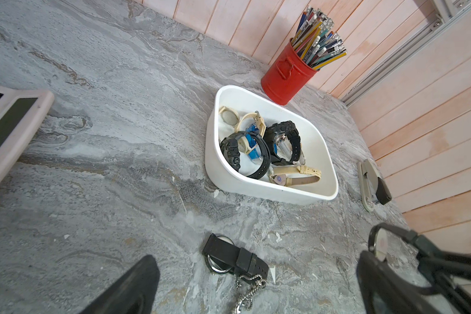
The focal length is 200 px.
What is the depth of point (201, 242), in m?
0.246
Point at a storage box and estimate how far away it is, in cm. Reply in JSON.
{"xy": [233, 97], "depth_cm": 33.9}
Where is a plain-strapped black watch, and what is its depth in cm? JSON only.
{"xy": [231, 258], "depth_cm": 23.5}
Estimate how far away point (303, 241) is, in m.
0.336
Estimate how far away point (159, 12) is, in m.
0.453
